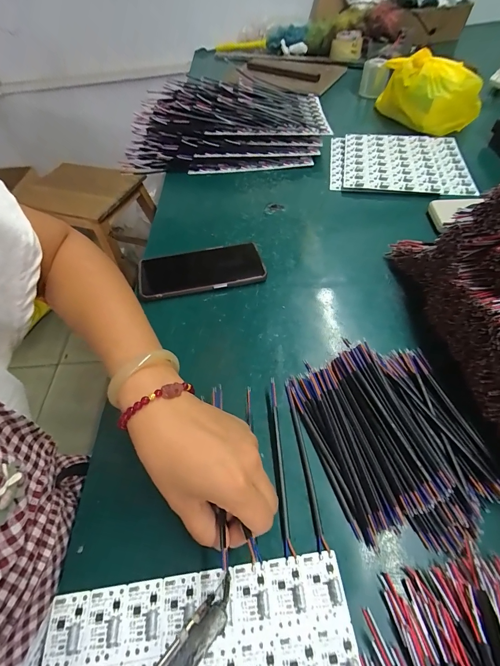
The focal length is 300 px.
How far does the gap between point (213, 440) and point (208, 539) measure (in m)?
0.074

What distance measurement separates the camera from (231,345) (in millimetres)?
341

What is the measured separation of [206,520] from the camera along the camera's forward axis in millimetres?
213

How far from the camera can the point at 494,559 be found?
0.217 meters

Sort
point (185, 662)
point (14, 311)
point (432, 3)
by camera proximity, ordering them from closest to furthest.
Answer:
point (185, 662) → point (14, 311) → point (432, 3)

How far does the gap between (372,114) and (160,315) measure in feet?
2.418

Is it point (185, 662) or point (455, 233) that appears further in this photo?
point (455, 233)

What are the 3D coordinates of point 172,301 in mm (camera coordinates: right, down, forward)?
(-98, -40, 378)

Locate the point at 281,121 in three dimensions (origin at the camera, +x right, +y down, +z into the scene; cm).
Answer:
(6.1, -40.8, 57.9)

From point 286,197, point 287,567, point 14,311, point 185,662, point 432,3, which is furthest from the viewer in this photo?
point 432,3

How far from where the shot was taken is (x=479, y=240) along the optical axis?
0.277 meters

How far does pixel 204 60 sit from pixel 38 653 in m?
1.394

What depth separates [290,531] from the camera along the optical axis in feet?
0.770

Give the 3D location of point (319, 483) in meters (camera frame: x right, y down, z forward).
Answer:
(0.059, 0.129, 0.256)

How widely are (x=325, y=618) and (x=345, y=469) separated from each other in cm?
9.8

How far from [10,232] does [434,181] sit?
0.587 m

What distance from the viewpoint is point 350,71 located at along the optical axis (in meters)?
0.835

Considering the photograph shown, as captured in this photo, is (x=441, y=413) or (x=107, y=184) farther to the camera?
(x=107, y=184)

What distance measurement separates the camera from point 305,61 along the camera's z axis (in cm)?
89.5

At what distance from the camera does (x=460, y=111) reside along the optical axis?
55.5 cm

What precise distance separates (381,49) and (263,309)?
944 mm

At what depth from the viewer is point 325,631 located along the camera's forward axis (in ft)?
0.660

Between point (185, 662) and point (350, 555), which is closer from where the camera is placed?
point (185, 662)
